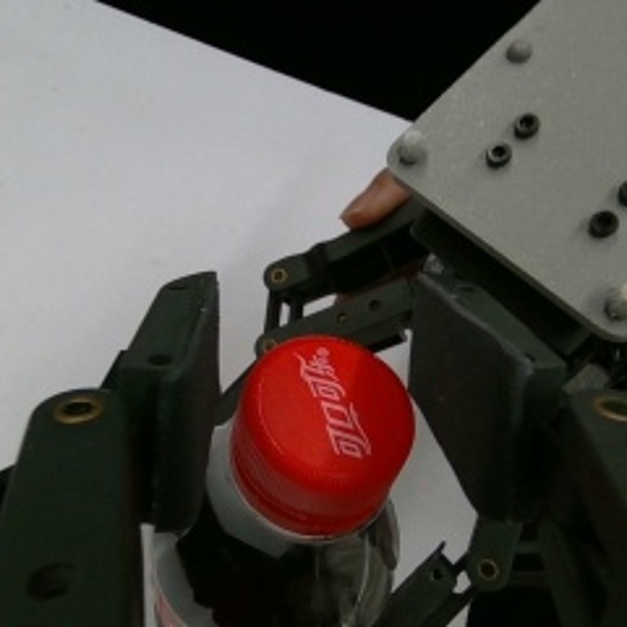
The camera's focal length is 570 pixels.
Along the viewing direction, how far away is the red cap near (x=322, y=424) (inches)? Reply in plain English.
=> In camera coordinates, the red cap near (x=322, y=424) has a depth of 3.8 in.
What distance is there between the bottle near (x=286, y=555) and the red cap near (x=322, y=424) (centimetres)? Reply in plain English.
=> From the bottle near (x=286, y=555) to the red cap near (x=322, y=424) it is 3.3 cm.
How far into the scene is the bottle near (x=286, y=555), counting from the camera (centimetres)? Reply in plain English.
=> The distance from the camera to the bottle near (x=286, y=555) is 11.1 cm.
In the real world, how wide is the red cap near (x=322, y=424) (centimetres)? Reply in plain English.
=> Measured across, the red cap near (x=322, y=424) comes to 2.9 cm.
